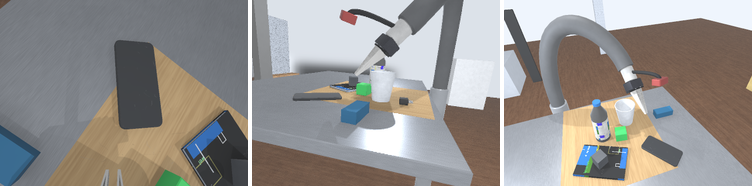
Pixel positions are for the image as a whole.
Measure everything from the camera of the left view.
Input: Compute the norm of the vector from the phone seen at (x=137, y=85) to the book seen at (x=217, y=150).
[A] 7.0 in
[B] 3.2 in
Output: [A]
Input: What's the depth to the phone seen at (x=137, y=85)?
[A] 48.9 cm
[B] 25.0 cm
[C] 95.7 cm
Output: [B]
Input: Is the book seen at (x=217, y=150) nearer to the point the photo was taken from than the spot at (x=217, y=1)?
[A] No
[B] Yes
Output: [B]
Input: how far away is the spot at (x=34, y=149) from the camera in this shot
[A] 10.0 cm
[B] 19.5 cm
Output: [B]
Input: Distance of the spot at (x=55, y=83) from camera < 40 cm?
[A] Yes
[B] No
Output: [A]
